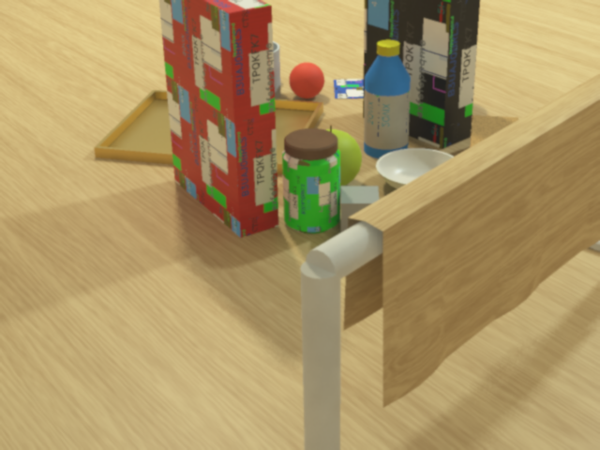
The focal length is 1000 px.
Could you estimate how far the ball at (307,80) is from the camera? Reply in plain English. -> Roughly 1.55 meters.
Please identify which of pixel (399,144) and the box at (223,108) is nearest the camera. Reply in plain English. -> That's the box at (223,108).
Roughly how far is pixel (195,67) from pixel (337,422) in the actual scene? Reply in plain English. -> Somewhere around 0.58 meters.
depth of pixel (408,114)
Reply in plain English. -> I'd estimate 1.37 meters.
